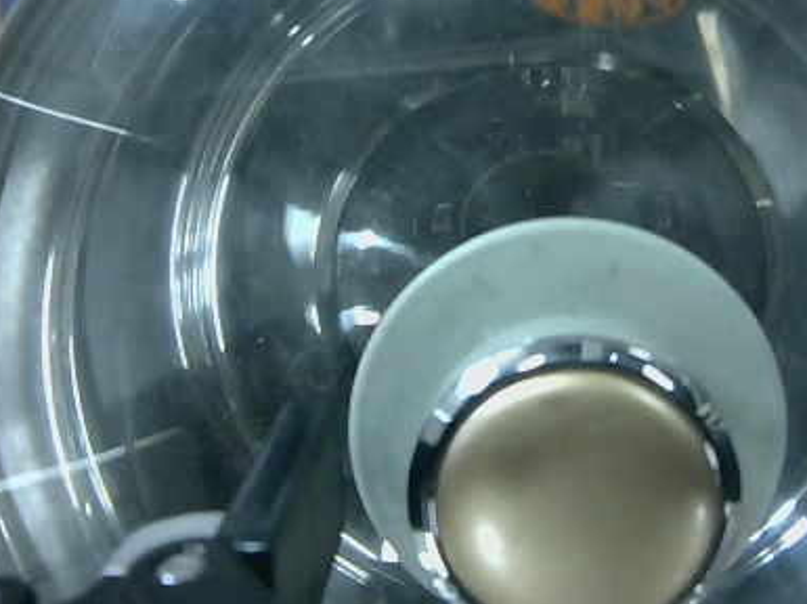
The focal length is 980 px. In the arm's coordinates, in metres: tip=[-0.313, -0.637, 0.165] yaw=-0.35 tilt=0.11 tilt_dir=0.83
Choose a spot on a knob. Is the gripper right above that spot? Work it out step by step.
Knob: at (577, 504)
Going straight down, the gripper lands at: (609, 436)
Gap right in the picture ≈ -0.007 m
Gap up in the picture ≈ 0.003 m
Picture right, in the arm's axes = (cos(yaw), sin(yaw)) = (cos(-0.35), sin(-0.35)) = (0.939, -0.343)
Picture up, in the arm's axes = (-sin(yaw), cos(yaw)) = (0.343, 0.939)
Move = gap right * picture right + gap up * picture up = -0.007 * (0.939, -0.343) + 0.003 * (0.343, 0.939) = (-0.006, 0.005) m
Goal = tip + move = (-0.313, -0.637) + (-0.006, 0.005) = (-0.319, -0.632) m
Distance to move = sqrt((-0.006)^2 + 0.005^2) = 0.008 m
Lined up (within 0.02 m)? 0.008 < 0.02, so yes
